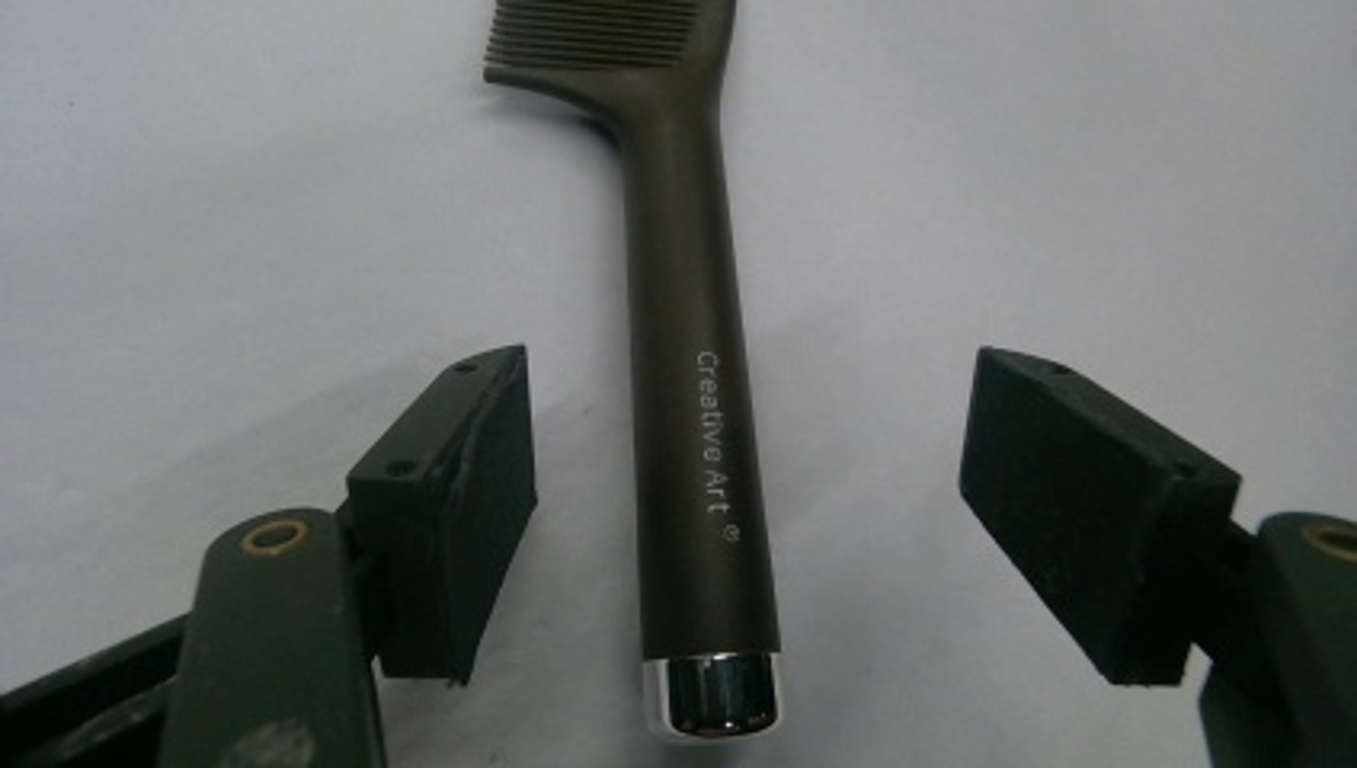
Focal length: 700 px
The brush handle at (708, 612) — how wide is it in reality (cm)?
~1.8 cm.

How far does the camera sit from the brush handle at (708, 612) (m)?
~0.093 m.

